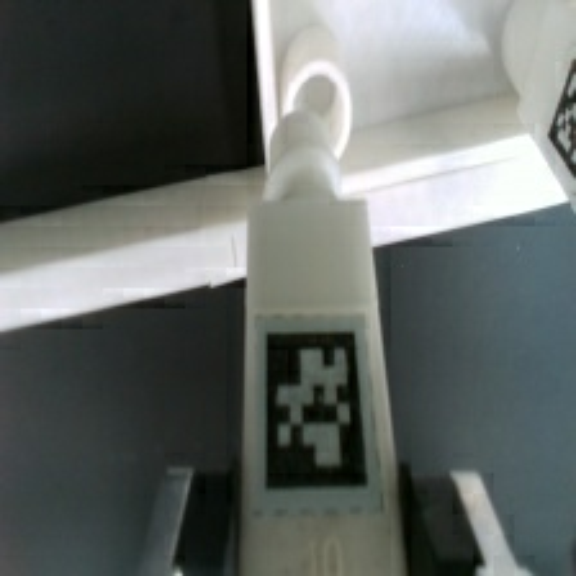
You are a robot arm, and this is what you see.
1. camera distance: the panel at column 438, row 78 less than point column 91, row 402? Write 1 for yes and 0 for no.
1
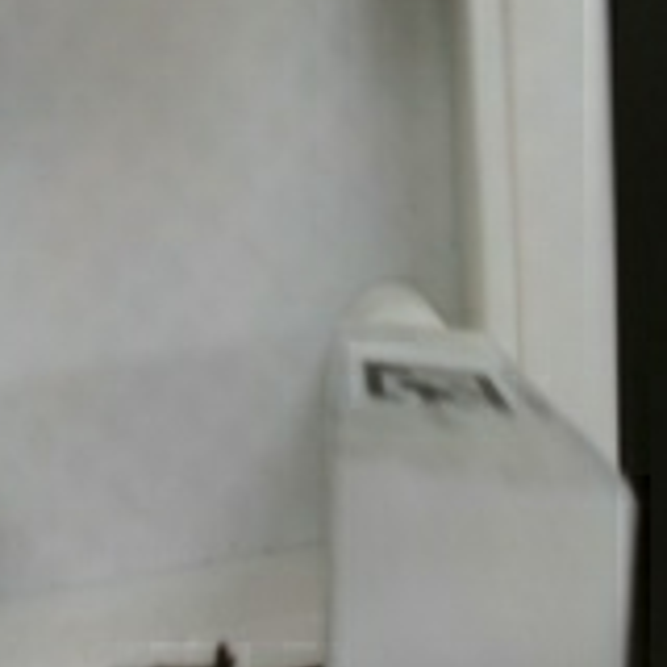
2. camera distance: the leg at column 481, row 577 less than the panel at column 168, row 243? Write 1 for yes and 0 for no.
1
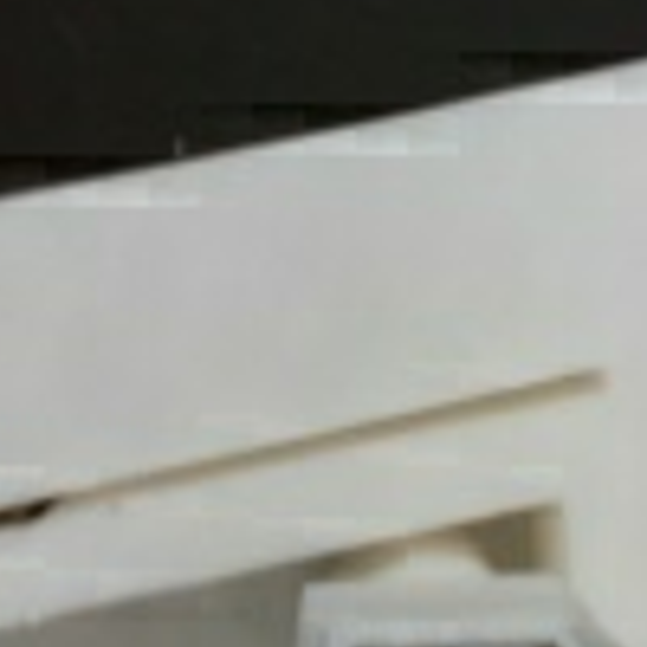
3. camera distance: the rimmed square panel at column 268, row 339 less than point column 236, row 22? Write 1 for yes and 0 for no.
1
